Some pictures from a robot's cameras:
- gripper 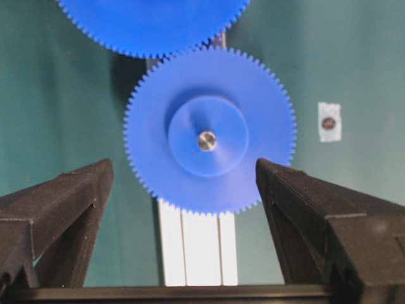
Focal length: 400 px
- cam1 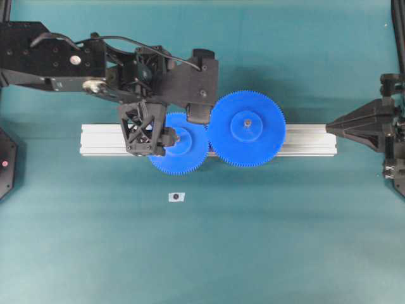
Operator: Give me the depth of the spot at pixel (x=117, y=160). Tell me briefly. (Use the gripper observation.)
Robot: The camera is 35 centimeters from the spot at pixel (x=117, y=160).
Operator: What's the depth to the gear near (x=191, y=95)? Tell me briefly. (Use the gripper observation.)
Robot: 28 centimeters.
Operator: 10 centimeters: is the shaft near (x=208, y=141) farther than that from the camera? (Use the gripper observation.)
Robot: yes
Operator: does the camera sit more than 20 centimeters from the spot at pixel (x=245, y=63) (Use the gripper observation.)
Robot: yes
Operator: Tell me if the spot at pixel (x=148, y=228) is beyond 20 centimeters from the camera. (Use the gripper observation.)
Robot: yes
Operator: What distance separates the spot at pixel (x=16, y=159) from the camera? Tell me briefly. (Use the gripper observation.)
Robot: Roughly 35 centimeters from the viewpoint.
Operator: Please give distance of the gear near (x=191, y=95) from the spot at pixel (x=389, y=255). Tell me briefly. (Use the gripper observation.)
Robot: approx 20 centimeters
